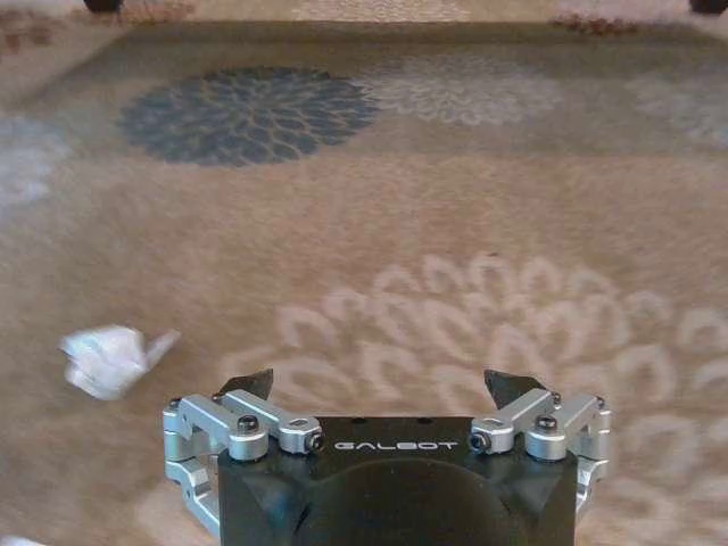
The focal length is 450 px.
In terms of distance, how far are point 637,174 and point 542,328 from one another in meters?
0.31

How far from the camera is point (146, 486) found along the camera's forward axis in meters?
0.26

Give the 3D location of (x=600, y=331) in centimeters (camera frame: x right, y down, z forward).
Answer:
(18.8, 4.4, 34.6)

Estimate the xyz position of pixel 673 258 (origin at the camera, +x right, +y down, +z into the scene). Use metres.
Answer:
(0.294, -0.016, 0.412)

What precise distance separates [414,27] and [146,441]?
105.6cm

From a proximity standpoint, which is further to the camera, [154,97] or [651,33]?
[651,33]

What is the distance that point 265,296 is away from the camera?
375 mm

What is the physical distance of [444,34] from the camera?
99.4 centimetres

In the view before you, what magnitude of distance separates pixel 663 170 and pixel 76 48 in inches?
42.08

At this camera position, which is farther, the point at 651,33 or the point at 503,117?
the point at 651,33

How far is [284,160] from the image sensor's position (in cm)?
55.1

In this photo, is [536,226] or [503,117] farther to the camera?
[503,117]

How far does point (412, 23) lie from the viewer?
1065mm

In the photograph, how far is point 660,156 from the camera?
0.56 metres

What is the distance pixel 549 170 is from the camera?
0.54m

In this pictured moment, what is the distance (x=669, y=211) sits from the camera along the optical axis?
47.0 cm

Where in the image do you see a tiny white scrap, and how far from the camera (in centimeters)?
(108, 358), 29.4 centimeters

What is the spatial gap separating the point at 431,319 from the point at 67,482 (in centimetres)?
26.4
